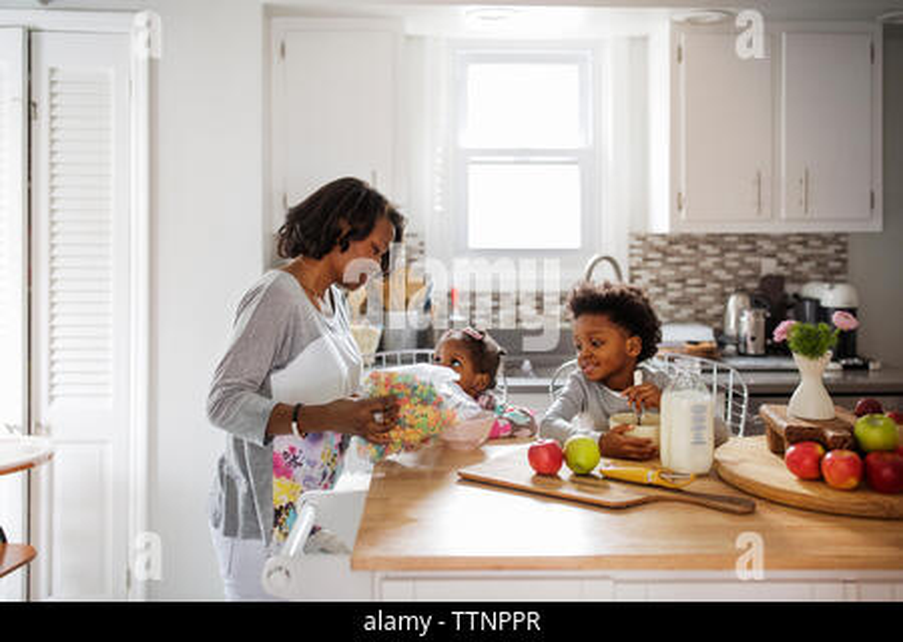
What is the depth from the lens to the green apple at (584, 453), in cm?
146.2
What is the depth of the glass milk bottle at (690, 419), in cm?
149.3
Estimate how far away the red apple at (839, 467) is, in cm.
133.6
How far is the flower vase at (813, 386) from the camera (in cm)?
155.8
